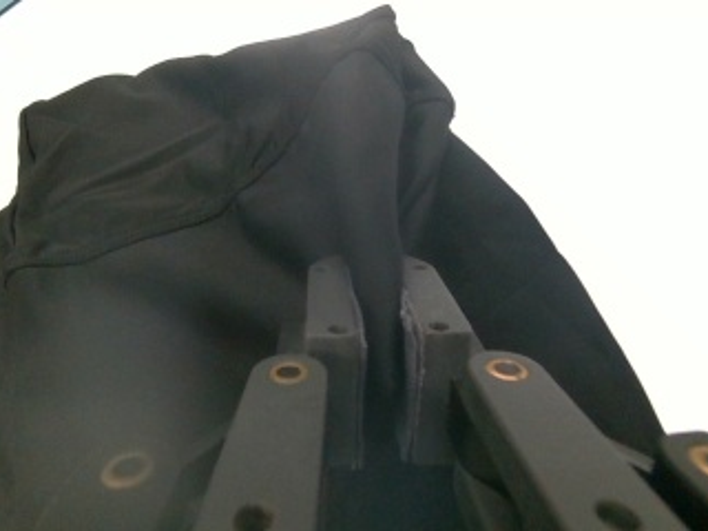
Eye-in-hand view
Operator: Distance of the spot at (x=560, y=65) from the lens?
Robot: 19.6 centimeters
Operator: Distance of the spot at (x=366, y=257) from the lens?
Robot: 11.0 centimeters
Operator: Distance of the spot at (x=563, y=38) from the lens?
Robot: 20.4 centimeters
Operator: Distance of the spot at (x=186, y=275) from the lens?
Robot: 16.4 centimeters
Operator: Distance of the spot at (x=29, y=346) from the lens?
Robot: 16.3 centimeters
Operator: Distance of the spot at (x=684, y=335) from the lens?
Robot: 13.7 centimeters
